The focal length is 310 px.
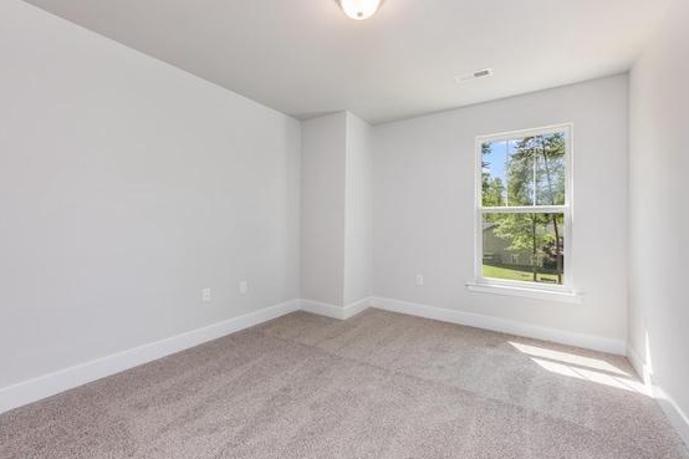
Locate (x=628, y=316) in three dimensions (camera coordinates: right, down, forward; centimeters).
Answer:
(250, 76, 273)

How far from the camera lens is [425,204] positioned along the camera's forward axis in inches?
151

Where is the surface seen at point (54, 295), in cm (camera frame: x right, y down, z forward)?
(-193, 44, 207)

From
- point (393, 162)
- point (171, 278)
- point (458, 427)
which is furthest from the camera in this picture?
point (393, 162)

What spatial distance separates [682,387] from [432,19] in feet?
8.62

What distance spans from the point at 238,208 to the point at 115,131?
4.16ft

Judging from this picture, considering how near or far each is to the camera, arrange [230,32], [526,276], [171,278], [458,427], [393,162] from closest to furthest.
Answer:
[458,427] → [230,32] → [171,278] → [526,276] → [393,162]

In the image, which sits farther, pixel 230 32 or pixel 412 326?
pixel 412 326

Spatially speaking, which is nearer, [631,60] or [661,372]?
[661,372]

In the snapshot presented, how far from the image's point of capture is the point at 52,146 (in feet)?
6.75

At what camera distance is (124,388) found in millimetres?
2152

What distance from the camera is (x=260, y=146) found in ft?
11.7

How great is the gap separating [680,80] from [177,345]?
13.2 feet

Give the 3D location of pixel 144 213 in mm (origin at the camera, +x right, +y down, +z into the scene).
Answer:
(-1641, -134, 2546)

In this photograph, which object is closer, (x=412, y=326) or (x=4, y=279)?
(x=4, y=279)

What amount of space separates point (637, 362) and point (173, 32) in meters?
4.33

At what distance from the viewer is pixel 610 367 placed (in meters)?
2.54

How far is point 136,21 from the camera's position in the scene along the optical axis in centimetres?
210

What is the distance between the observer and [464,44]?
2.30m

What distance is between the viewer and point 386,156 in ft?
13.6

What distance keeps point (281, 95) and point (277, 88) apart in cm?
15

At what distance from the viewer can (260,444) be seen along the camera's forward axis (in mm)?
1632

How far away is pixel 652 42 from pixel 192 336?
431 cm
